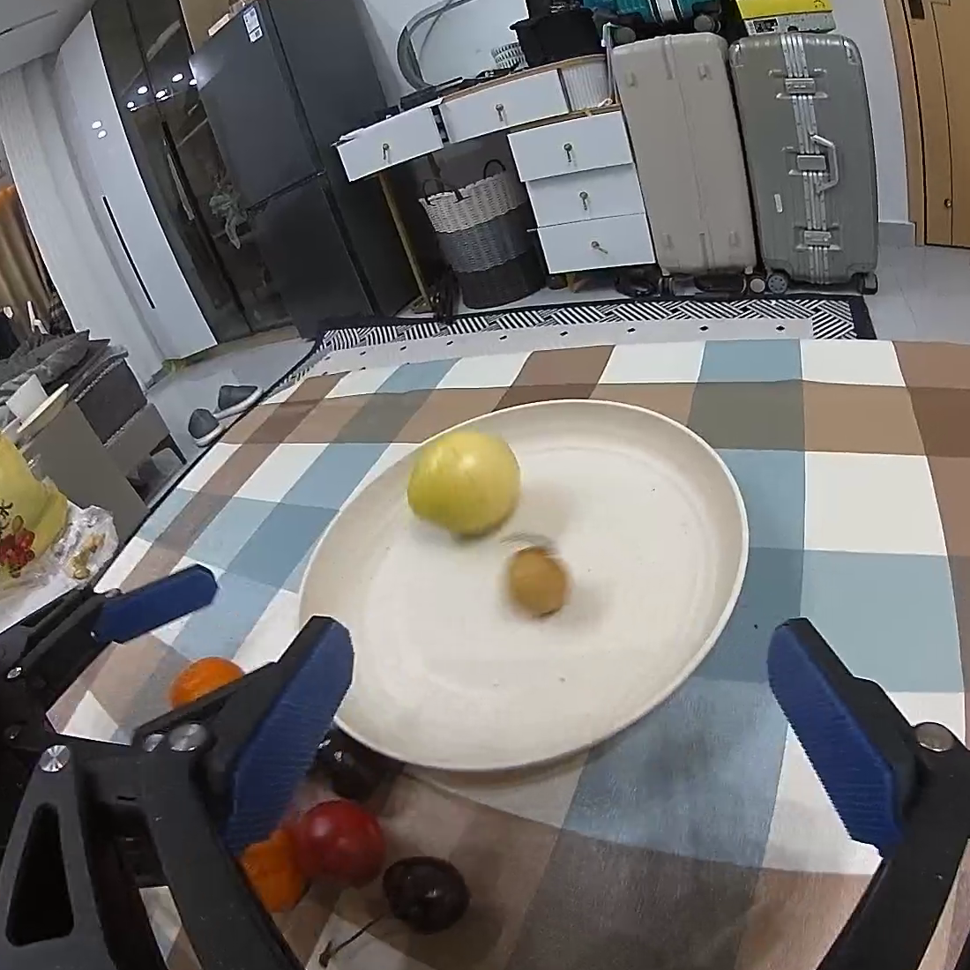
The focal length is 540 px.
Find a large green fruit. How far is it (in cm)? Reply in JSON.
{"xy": [464, 483], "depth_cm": 26.2}
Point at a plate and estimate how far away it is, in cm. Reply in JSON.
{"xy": [464, 682], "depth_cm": 21.8}
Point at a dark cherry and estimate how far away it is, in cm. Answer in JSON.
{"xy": [425, 889], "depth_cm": 13.4}
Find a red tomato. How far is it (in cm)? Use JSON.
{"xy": [337, 838], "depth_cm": 14.7}
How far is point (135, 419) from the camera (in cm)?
150.0
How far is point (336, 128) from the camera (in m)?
1.74
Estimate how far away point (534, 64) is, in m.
1.35
